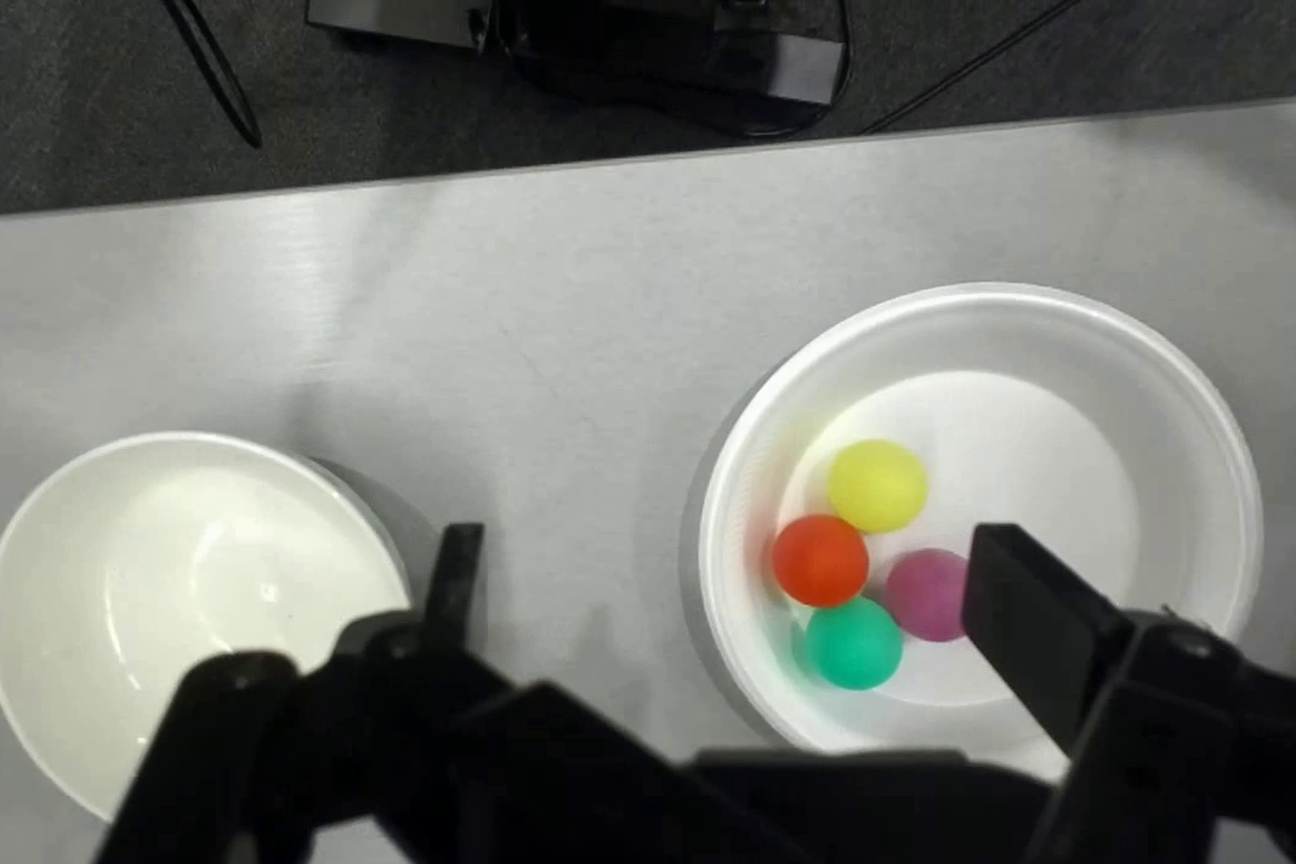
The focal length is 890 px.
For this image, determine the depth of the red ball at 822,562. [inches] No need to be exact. Somewhere near 14 in.
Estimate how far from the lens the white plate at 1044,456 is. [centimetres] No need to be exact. About 38 cm.
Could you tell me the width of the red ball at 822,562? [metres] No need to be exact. It measures about 0.04 m.
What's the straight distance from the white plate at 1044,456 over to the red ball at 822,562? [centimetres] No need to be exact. Looks like 11 cm.
